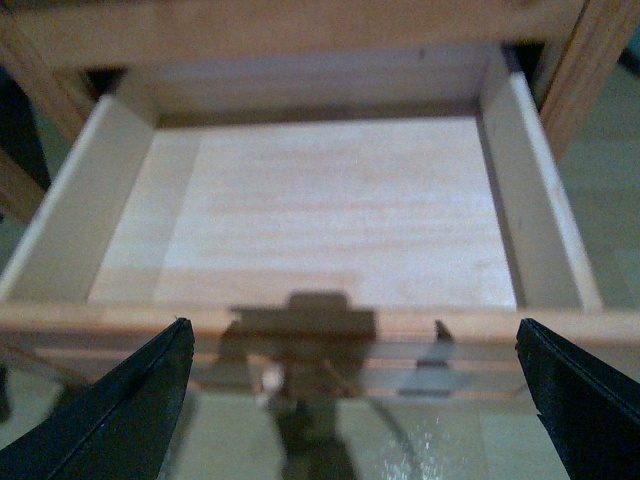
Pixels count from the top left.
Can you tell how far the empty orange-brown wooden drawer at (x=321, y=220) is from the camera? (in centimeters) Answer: 34.5 cm from the camera.
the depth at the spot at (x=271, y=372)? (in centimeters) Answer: Roughly 23.6 cm from the viewpoint.
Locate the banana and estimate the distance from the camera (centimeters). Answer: There isn't a banana in this view.
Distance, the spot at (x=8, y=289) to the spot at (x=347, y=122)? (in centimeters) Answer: Roughly 31.3 cm.
